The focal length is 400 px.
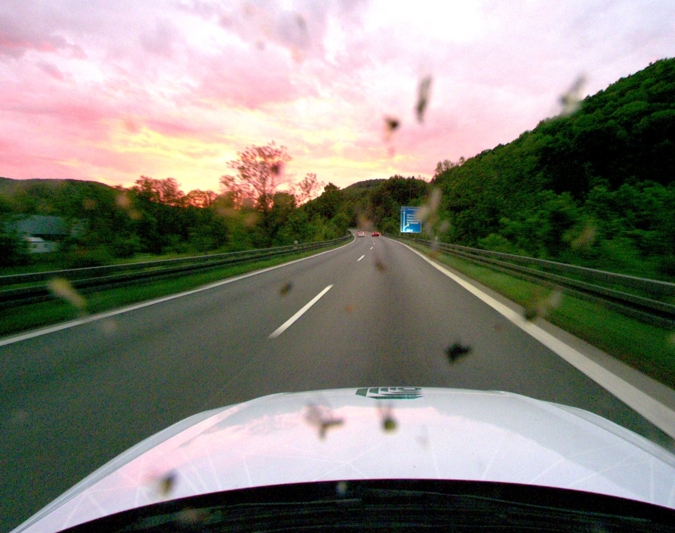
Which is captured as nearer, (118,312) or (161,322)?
(161,322)

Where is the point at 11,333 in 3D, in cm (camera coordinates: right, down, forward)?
(-541, 107, 757)

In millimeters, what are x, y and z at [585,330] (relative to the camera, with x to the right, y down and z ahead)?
(3580, 911, 5490)

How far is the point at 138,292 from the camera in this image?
37.3 feet

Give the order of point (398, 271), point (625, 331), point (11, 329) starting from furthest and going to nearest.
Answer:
point (398, 271) > point (11, 329) > point (625, 331)

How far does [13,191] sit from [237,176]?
159 feet

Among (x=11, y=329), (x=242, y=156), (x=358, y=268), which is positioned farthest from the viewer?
(x=242, y=156)

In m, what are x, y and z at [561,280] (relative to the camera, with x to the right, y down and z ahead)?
(4.50, 0.28, 7.64)

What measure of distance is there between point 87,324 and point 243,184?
1791 inches

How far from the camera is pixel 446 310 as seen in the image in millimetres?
7989

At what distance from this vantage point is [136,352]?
5887 mm

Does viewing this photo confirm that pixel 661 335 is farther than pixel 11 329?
No

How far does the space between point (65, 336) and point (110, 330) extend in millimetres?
633

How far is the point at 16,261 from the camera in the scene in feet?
225

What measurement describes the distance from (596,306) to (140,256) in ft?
77.3

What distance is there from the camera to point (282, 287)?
1279cm

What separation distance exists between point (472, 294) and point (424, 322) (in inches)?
137

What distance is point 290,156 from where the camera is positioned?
5026 cm

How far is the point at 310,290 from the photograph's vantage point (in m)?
11.7

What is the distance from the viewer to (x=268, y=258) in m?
23.8

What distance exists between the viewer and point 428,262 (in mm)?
20941

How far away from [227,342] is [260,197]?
4546cm

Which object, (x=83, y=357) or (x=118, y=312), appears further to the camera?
(x=118, y=312)
